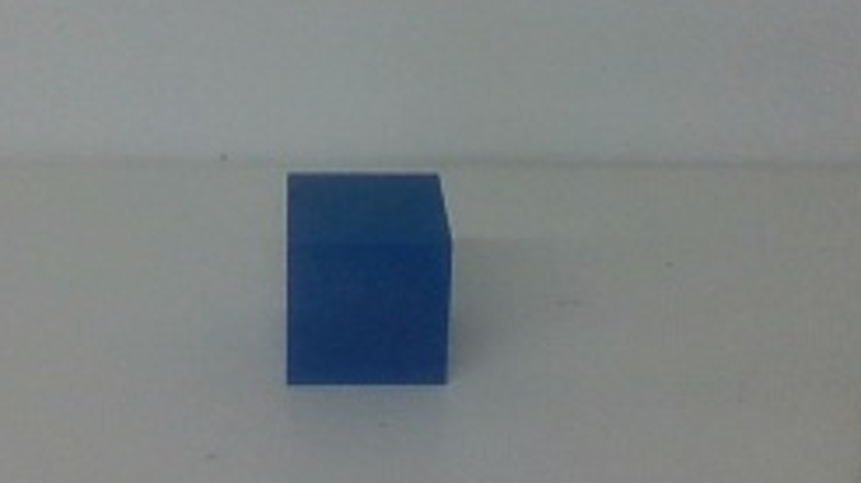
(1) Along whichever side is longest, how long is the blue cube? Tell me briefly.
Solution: 68 millimetres.
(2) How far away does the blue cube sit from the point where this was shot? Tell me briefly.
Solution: Somewhere near 478 millimetres.
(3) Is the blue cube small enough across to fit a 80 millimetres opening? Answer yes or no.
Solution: yes
